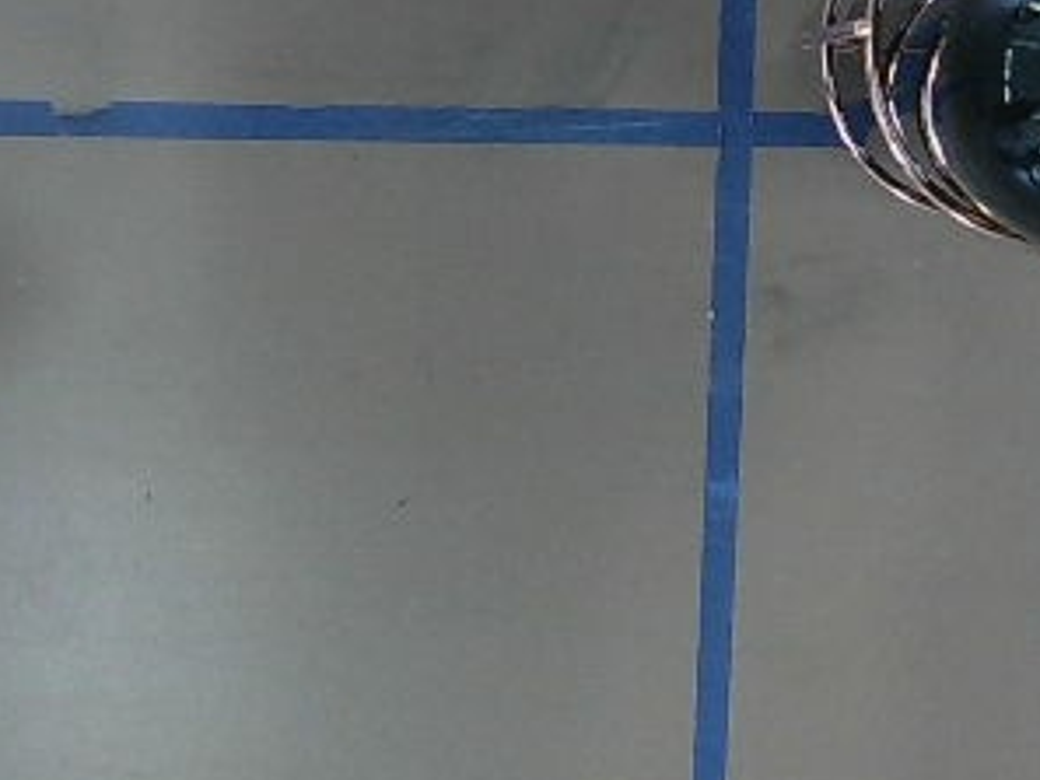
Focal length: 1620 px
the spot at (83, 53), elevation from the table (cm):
0.0
